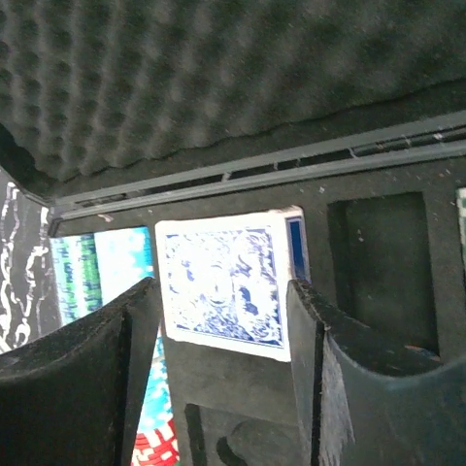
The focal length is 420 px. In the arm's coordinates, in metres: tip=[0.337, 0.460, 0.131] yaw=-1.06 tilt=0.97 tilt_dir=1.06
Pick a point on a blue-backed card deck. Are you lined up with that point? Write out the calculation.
Blue-backed card deck: at (231, 257)
Going straight down, the gripper lands at: (280, 270)
Error right in the picture ≈ -0.032 m
Error up in the picture ≈ 0.003 m
Picture right, in the arm's axes = (cos(yaw), sin(yaw)) = (cos(-1.06), sin(-1.06)) = (0.489, -0.872)
Picture up, in the arm's axes = (-sin(yaw), cos(yaw)) = (0.872, 0.489)
Move = error right × picture right + error up × picture up = -0.032 × (0.489, -0.872) + 0.003 × (0.872, 0.489) = (-0.013, 0.029) m
Goal = tip + move = (0.337, 0.460) + (-0.013, 0.029) = (0.324, 0.489) m
Distance to move = √((-0.013)² + 0.029²) = 0.032 m
Lined up (within 0.02 m)? 0.032 ≥ 0.02, so no
